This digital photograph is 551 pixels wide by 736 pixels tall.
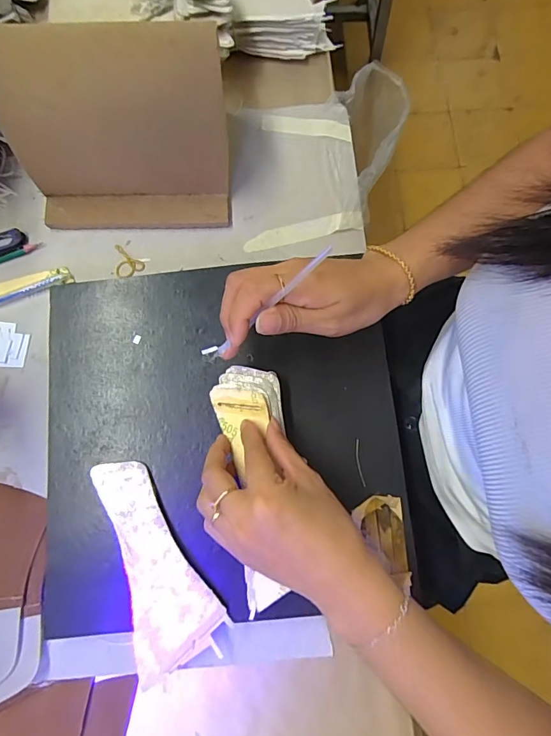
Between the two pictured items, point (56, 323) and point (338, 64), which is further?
point (338, 64)

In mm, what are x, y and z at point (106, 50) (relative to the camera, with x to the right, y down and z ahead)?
(-126, -237, 298)

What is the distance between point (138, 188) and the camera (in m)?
0.401

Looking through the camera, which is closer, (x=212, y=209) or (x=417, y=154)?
(x=212, y=209)

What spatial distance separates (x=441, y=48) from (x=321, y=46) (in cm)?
125.2

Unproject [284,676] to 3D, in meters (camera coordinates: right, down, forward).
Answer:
(0.007, 0.256, 0.364)

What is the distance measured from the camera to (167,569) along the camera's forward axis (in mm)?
341

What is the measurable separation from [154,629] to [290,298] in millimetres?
279

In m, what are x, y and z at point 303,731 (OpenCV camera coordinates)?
(0.022, 0.295, 0.359)

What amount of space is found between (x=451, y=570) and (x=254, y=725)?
0.733 ft

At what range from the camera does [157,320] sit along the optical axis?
15.08 inches

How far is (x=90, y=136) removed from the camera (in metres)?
0.344

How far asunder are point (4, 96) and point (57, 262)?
0.143 meters

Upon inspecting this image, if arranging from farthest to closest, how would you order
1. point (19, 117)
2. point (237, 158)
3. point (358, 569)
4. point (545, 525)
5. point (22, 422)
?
point (237, 158) → point (22, 422) → point (19, 117) → point (358, 569) → point (545, 525)

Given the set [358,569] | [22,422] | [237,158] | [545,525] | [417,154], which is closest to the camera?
[545,525]

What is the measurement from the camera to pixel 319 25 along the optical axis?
1.419ft

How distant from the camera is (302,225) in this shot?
42.7 centimetres

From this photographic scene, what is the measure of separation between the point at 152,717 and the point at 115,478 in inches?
7.70

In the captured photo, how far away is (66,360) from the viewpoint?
1.218ft

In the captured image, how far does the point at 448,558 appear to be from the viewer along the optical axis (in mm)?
431

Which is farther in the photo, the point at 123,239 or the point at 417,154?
the point at 417,154

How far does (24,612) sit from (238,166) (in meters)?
0.461

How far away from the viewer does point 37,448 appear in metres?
0.384
